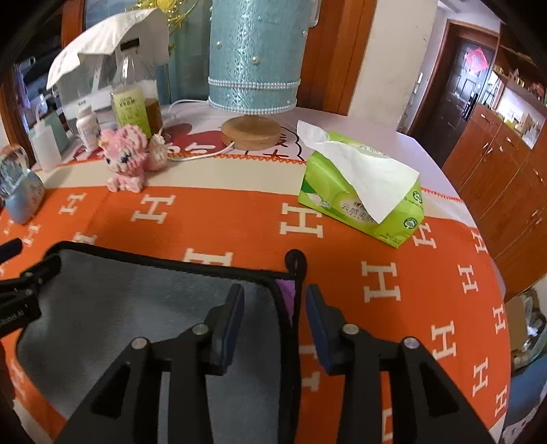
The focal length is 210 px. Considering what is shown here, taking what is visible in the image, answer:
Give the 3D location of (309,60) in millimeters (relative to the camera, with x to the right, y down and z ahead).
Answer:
(81, -403, 354)

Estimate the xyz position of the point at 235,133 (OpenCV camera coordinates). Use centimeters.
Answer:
(-6.1, -15.9, 29.6)

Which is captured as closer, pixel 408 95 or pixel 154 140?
pixel 154 140

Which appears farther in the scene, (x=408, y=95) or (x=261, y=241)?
(x=408, y=95)

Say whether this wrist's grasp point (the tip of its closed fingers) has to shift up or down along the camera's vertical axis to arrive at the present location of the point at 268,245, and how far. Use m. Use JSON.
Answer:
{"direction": "up", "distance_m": 0.026}

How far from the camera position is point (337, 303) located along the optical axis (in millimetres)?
175

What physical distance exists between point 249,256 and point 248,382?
0.369 ft

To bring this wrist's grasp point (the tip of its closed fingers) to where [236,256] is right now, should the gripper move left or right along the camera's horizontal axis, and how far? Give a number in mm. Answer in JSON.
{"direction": "left", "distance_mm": 36}

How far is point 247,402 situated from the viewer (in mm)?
110

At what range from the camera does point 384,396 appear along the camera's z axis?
12.3 centimetres

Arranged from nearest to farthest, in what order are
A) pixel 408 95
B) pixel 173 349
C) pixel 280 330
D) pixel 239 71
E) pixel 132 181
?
pixel 173 349
pixel 280 330
pixel 239 71
pixel 132 181
pixel 408 95

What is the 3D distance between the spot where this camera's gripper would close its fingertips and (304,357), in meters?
0.07

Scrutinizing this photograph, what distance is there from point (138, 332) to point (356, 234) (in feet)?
0.78

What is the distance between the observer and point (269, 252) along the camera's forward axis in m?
0.20

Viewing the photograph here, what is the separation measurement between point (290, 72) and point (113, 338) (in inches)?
13.53

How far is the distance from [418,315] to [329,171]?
176 millimetres

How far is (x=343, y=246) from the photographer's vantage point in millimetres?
212

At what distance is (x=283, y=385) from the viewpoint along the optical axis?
12.0cm

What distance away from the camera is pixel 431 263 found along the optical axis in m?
0.21

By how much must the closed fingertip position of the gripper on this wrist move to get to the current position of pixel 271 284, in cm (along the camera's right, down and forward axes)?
(-0.4, 0.3, 3.4)

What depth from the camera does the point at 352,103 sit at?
43.1 cm

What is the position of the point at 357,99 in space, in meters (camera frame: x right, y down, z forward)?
(0.210, -0.343, 0.419)

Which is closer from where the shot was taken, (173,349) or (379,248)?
(173,349)

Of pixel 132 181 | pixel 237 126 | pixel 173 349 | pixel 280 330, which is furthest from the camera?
pixel 237 126

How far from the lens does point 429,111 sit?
6.187 ft

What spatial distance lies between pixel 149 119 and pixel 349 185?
0.30m

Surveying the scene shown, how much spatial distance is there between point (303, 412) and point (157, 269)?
0.568 ft
